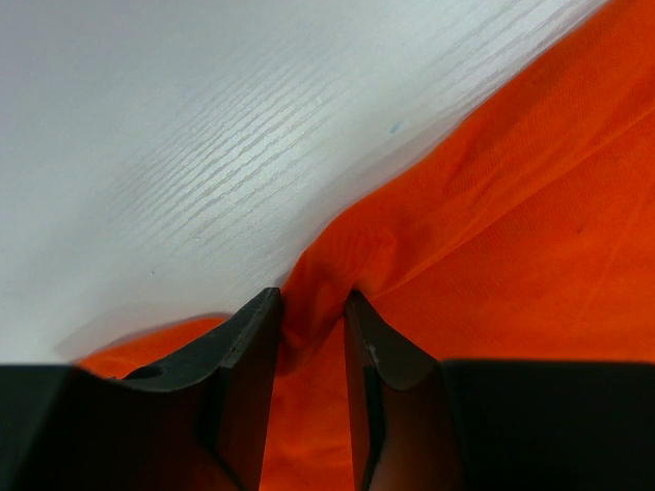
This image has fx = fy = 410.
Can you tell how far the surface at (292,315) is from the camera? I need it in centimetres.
15.1cm
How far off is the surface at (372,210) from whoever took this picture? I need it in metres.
0.138m
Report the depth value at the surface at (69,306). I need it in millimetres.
157mm
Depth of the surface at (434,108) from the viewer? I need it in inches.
5.3in
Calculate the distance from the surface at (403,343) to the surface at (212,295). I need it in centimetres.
8.6cm
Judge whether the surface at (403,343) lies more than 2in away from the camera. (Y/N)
Y
